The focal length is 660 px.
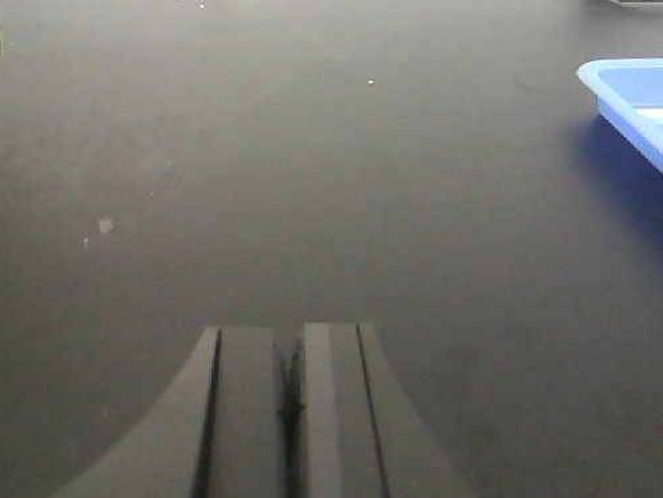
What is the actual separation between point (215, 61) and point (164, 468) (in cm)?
53.5

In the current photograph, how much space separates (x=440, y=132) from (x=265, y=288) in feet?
0.692

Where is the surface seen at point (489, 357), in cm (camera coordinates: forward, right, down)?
(30.5, 7.0, 4.8)

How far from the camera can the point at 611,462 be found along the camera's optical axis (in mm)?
266

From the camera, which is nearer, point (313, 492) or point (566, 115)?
point (313, 492)

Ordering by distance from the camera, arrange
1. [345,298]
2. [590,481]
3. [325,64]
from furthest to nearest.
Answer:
[325,64]
[345,298]
[590,481]

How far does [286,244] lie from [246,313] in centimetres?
5.8

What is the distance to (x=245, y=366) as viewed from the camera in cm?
10.3

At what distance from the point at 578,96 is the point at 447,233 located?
237 mm

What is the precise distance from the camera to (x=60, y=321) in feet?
1.008

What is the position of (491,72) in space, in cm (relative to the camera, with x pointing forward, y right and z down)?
(57.3, 13.9, -15.3)

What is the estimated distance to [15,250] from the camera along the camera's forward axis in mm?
346

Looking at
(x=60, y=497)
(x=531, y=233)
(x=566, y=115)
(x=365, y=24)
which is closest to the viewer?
(x=60, y=497)

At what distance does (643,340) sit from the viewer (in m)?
0.320

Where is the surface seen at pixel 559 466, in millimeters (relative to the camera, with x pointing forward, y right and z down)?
(263, 86, 82)

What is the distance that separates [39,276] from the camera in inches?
13.06

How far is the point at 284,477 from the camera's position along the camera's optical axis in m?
0.084

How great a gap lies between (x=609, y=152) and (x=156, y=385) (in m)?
0.345

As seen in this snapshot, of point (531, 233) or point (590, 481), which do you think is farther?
point (531, 233)

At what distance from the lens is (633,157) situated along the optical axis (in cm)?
45.9

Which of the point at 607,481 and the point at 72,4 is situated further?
the point at 72,4

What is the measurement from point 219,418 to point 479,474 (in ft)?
0.623

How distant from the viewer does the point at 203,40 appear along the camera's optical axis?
613mm
